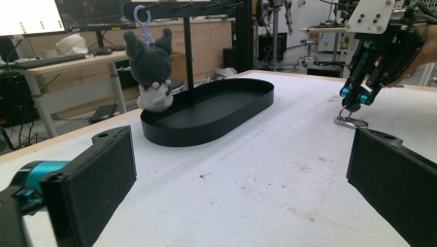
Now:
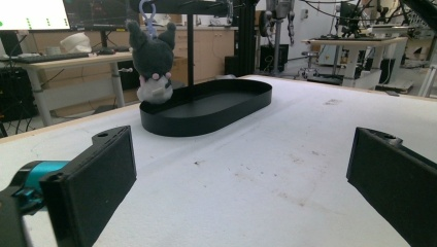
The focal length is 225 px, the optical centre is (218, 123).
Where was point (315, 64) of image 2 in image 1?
[315, 51]
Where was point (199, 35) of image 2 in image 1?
[196, 28]
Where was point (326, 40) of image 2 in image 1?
[325, 28]
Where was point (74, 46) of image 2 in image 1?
[70, 48]
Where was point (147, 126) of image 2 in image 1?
[149, 135]
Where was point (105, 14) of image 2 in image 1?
[99, 14]
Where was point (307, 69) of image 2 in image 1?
[307, 57]
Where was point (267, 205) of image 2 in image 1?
[277, 222]
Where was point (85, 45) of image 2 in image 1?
[81, 47]
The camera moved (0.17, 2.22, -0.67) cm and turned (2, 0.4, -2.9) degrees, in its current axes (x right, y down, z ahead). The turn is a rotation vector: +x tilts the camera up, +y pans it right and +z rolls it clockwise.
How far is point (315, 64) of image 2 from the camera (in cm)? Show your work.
In image 1: (315, 51)
Lens distortion: small
Without the rotation = (315, 51) rotated by (-2, -0.4, 2.9) degrees = (315, 65)
Parallax in y = 65 - 64 = 1 px, too small to triangulate
Depth by eye ~ 366.6 cm
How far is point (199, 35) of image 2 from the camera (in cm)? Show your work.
In image 1: (196, 28)
Lens distortion: small
Without the rotation = (196, 28) rotated by (-2, -0.4, 2.9) degrees = (199, 36)
Parallax in y = 36 - 35 = 1 px, too small to triangulate
Depth by eye ~ 310.3 cm
